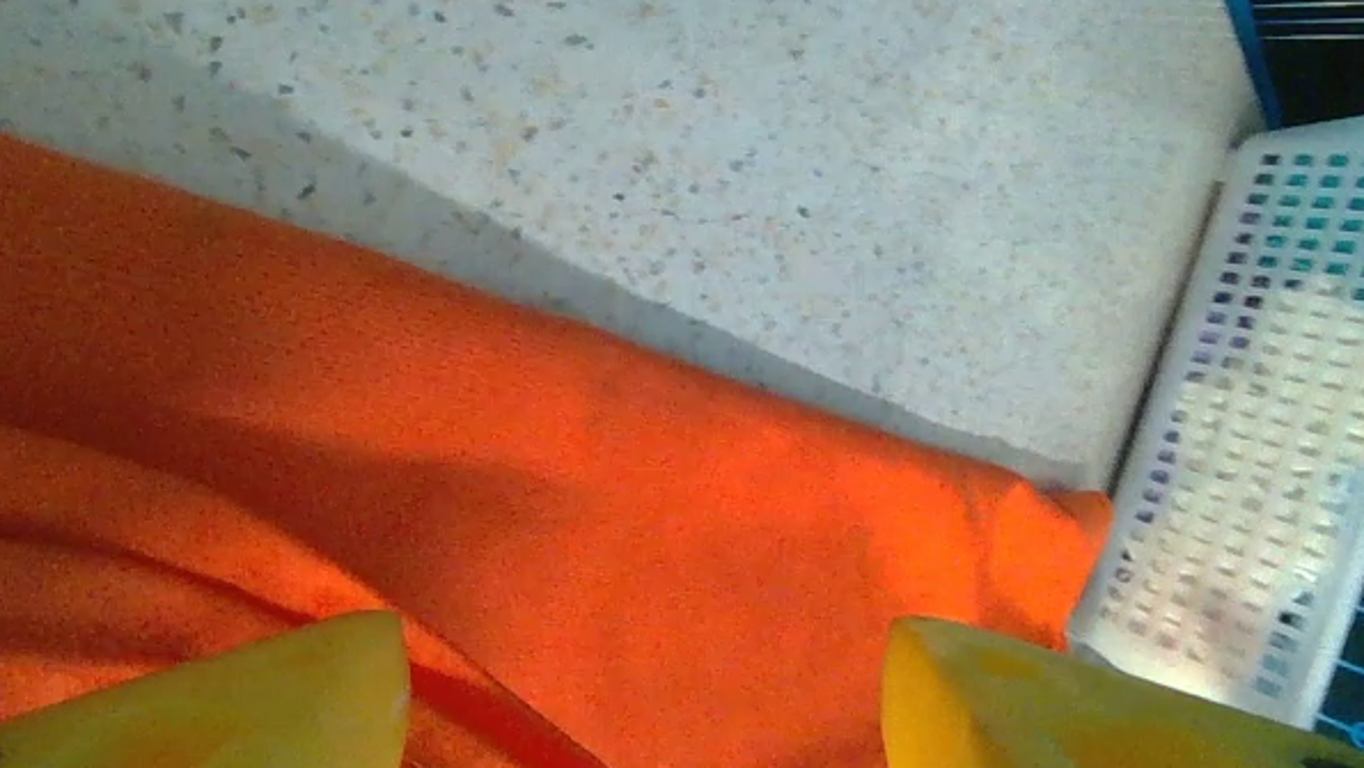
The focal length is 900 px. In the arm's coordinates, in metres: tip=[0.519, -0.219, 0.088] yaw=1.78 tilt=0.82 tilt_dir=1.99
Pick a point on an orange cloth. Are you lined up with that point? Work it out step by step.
Orange cloth: at (200, 427)
Spot straight below the gripper: (341, 468)
Error right in the image ≈ -0.020 m
Error up in the image ≈ 0.013 m
Image right, in the arm's axes = (cos(yaw), sin(yaw)) = (cos(1.78), sin(1.78)) = (-0.208, 0.978)
Image up, in the arm's axes = (-sin(yaw), cos(yaw)) = (-0.978, -0.208)
Move = error right × image right + error up × image up = -0.020 × (-0.208, 0.978) + 0.013 × (-0.978, -0.208) = (-0.009, -0.022) m
Goal = tip + move = (0.519, -0.219) + (-0.009, -0.022) = (0.510, -0.241) m
Length of the move = √((-0.009)² + (-0.022)²) = 0.024 m
Lined up (within 0.02 m)? 0.024 ≥ 0.02, so no
